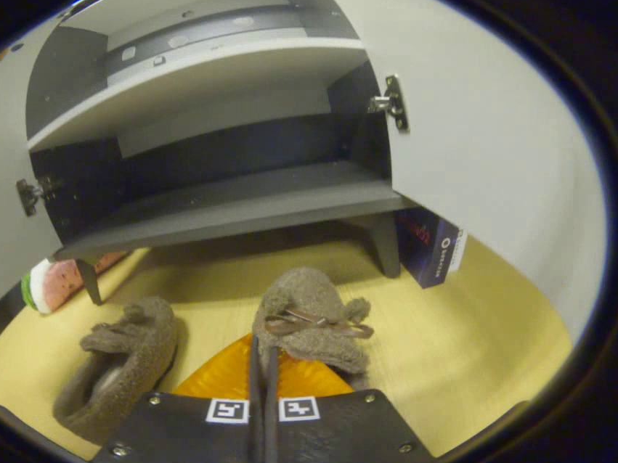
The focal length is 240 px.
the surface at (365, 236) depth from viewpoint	15.9 in
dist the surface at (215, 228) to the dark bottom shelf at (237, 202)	2.6 in
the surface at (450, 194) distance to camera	5.9 in
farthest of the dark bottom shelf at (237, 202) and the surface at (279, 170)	The surface at (279, 170)
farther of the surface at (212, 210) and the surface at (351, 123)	The surface at (351, 123)
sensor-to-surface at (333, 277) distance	12.3 in
